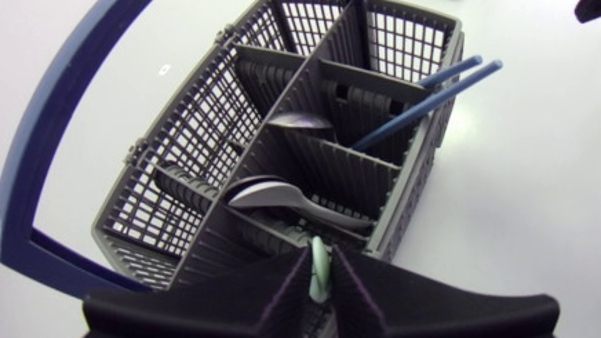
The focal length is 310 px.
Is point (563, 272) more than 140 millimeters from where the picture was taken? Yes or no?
yes
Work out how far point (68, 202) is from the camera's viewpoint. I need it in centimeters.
about 34.4 centimeters
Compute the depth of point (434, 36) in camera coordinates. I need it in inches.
about 7.0 inches
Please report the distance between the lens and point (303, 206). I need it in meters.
about 0.160 meters
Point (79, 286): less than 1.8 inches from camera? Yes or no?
no
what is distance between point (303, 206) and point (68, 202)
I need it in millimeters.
about 375 millimeters
